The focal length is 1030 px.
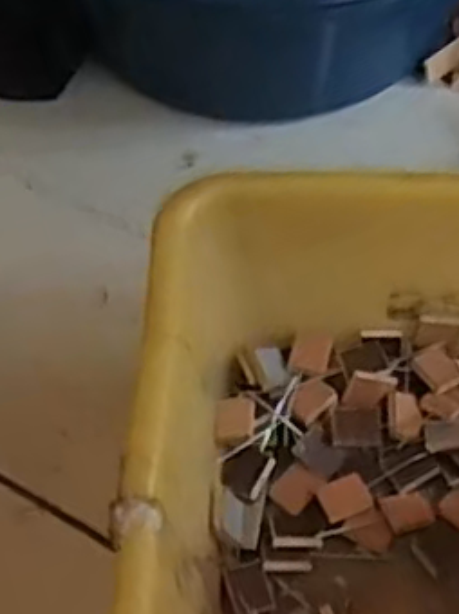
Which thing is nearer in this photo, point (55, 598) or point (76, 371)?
point (55, 598)

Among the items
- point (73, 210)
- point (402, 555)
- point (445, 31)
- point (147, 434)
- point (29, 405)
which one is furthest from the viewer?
point (445, 31)

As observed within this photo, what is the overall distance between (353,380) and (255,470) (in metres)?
0.070

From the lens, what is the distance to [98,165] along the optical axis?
2.201 ft

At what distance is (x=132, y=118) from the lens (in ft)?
2.278

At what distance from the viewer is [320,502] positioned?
0.515m

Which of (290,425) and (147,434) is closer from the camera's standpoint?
(147,434)

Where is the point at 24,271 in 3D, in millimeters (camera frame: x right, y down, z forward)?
(-121, -21, 624)

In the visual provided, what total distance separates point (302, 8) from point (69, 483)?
0.993 ft

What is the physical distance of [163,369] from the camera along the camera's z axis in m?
0.442

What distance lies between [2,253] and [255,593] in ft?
0.864

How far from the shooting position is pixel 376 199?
19.70 inches

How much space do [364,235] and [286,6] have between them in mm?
172

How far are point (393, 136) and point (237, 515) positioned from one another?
31.6 cm

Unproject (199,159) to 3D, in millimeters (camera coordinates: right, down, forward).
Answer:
(-19, -96, 675)

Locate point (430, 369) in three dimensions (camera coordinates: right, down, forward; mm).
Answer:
(109, 34, 552)

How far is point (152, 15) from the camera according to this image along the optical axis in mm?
630

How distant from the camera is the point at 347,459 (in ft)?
1.749

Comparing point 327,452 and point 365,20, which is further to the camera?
point 365,20

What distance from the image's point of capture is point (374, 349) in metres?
0.551

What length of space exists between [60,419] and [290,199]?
0.179 meters

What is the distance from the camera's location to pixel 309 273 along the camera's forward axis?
540 mm

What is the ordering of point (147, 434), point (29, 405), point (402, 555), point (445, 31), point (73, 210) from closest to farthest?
point (147, 434) → point (402, 555) → point (29, 405) → point (73, 210) → point (445, 31)
